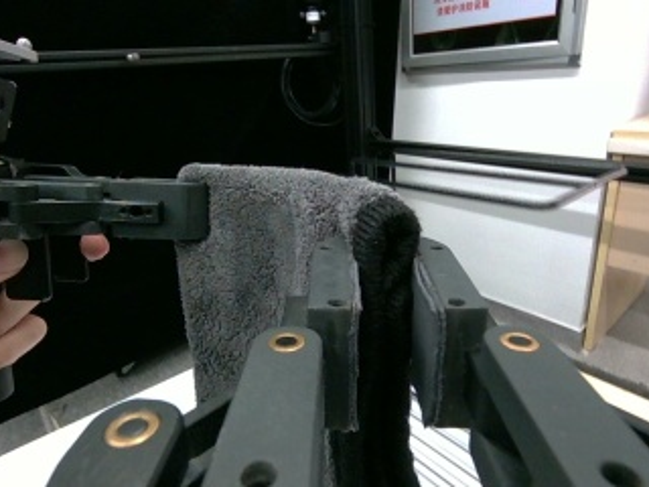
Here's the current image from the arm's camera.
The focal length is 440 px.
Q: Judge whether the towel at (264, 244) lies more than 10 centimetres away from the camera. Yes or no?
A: yes
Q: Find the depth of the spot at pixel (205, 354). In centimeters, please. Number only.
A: 18.9
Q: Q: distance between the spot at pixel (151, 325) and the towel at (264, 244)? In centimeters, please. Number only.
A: 137.6
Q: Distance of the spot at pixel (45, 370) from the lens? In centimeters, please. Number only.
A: 125.3
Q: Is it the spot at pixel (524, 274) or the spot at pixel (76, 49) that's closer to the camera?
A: spot at pixel (76, 49)
